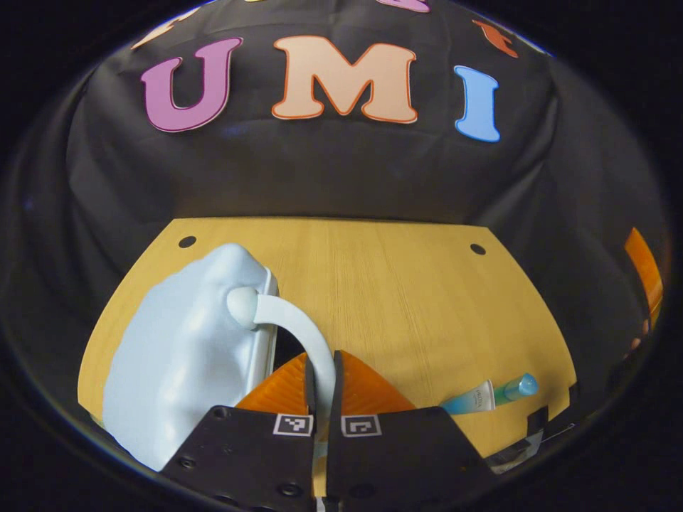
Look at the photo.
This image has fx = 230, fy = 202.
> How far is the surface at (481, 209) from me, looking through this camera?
I'd say 658 mm.
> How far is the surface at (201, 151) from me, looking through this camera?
I'd say 437 mm.
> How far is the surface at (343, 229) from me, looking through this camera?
I'd say 617 mm.
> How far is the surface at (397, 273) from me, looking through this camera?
I'd say 499 mm.
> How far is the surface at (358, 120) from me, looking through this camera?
I'd say 441 mm.
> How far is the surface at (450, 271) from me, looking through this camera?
I'd say 512 mm.
